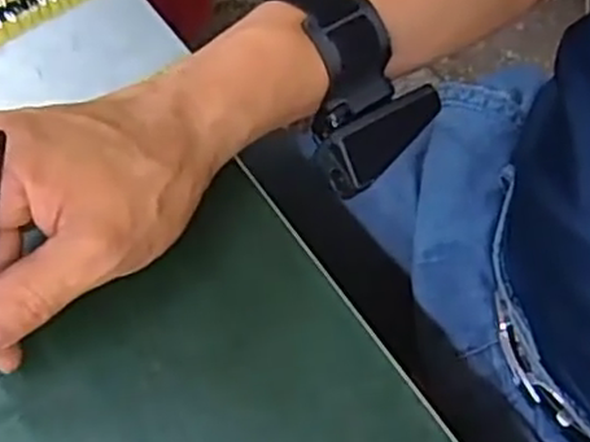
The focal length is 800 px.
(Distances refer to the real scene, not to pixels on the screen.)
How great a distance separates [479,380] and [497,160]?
14.3 cm

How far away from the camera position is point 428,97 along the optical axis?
15.48 inches

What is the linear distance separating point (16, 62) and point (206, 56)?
4.57 inches

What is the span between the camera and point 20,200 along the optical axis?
0.964 feet

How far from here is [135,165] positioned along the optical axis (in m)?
0.308

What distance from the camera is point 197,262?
364mm

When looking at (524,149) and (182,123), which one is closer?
(182,123)

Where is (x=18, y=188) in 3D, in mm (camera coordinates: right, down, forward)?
(-99, -12, 291)

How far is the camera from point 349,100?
14.66 inches

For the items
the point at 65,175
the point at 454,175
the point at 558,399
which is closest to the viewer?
the point at 65,175

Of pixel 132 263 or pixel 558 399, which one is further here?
pixel 558 399

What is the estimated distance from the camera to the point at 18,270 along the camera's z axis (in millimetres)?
298

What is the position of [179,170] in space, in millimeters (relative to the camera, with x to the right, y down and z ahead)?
(-46, -20, 319)

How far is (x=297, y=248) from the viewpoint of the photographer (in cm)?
36.4

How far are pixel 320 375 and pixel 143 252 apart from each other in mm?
92

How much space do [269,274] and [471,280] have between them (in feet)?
0.677

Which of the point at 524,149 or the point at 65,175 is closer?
the point at 65,175

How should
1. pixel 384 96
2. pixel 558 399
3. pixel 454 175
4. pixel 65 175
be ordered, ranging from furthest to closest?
pixel 454 175 → pixel 558 399 → pixel 384 96 → pixel 65 175

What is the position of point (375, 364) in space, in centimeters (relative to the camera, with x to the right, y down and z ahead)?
(3.4, 6.1, 34.5)

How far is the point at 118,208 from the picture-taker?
0.992 feet

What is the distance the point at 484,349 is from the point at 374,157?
19.9 cm

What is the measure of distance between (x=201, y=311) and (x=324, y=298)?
54 millimetres

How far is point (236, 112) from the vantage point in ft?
1.113
